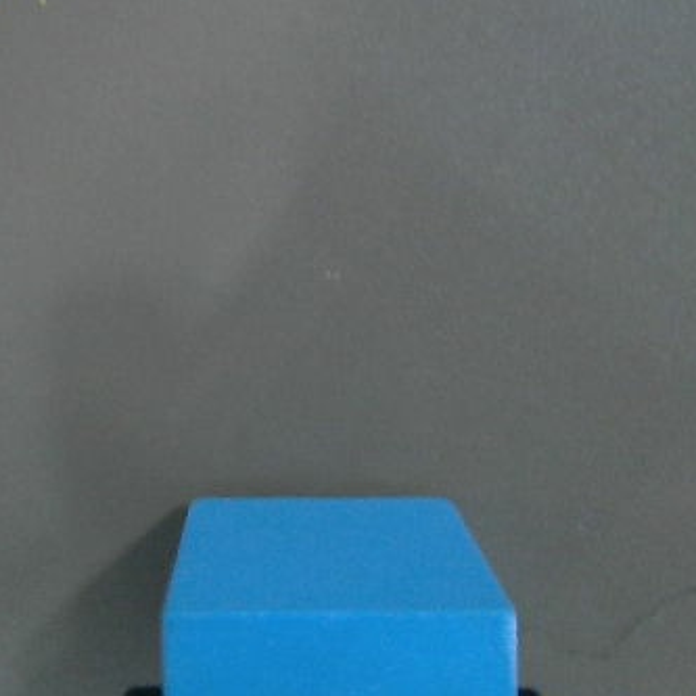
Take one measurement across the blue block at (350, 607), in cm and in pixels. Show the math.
Real size ≈ 4.6 cm
Edges: (166, 607), (511, 607)
Apparent size = 511 − 166 = 345 px
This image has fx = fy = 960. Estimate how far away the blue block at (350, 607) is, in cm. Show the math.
Distance from the camera = focal length × real size / apparent size = 960 × 4.6 / 345 = 12.8 cm
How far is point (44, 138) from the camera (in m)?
0.188
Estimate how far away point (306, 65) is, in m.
0.186
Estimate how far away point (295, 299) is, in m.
0.187
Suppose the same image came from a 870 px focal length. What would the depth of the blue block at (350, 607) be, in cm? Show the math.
Distance from the camera = focal length × real size / apparent size = 870 × 4.6 / 345 = 11.6 cm
